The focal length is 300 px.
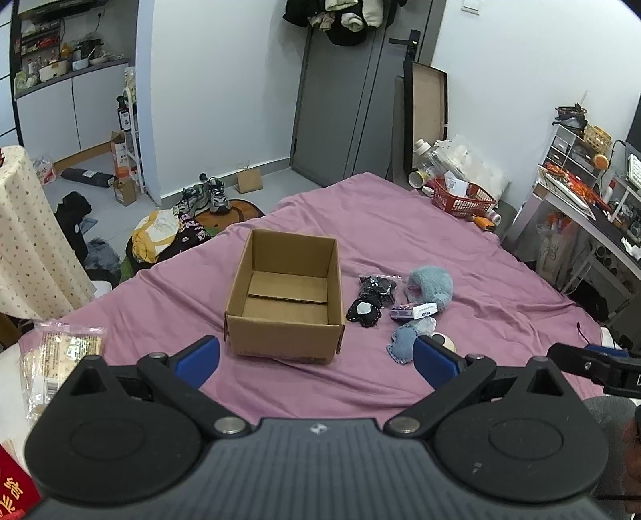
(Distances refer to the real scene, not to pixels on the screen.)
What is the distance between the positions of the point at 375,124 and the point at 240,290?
1.246 m

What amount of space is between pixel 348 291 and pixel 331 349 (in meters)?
0.173

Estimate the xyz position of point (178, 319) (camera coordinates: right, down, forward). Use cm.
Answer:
(-22.6, 8.7, 44.4)

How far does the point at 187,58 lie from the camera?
3.209 ft

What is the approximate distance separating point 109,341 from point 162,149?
1.119m

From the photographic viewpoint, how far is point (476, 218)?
82.2cm

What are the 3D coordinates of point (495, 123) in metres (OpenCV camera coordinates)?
(0.719, -0.578, 0.941)

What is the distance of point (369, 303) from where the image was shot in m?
0.503

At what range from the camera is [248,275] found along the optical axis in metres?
0.503

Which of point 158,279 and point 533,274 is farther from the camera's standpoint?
point 533,274

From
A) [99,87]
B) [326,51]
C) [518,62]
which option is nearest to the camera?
[518,62]

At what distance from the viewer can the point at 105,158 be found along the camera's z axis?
1.725 m

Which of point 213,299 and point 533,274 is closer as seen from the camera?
point 213,299

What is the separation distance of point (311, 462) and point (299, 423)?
12mm

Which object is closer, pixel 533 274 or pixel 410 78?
pixel 533 274

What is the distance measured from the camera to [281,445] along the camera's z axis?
0.053 metres

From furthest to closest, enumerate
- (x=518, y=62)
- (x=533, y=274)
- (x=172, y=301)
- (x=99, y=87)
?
1. (x=99, y=87)
2. (x=518, y=62)
3. (x=533, y=274)
4. (x=172, y=301)

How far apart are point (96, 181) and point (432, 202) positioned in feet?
6.052

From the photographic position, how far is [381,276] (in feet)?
1.842

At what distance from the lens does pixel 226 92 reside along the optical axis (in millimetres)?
1244

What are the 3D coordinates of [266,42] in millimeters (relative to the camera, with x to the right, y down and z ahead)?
(-259, -1146, 1186)

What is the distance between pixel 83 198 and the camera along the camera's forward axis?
122.8cm

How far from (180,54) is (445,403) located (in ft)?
4.716
